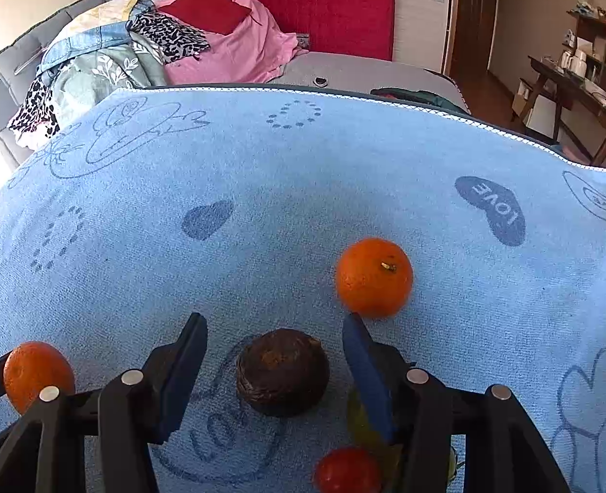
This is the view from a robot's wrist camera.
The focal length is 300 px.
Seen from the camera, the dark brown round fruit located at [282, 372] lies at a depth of 4.3 inches.
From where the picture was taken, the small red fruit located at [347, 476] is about 3.3 inches away.
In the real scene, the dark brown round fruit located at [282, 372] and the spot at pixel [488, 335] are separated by 4.6 inches, point to point.
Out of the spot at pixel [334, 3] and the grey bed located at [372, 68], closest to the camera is the grey bed located at [372, 68].
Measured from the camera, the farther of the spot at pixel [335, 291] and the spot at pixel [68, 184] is the spot at pixel [68, 184].
